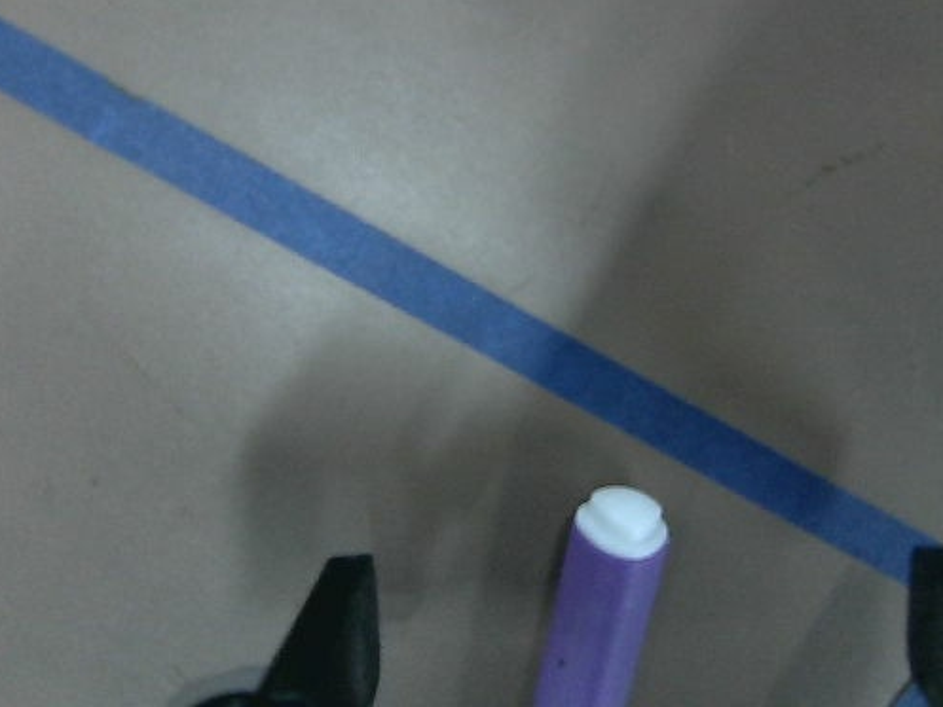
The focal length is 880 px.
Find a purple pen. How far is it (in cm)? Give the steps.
Location: (621, 535)
Edges: (558, 591), (649, 612)
Size in pixels = √((649 − 558)² + (612 − 591)²) = 93 px
True size ≈ 1.5 cm
Depth = focal length × true size / size in pixels = 880 × 1.5 / 93 = 14.2 cm
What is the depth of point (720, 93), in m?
0.137
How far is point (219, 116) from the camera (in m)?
0.135
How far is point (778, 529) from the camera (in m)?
0.154
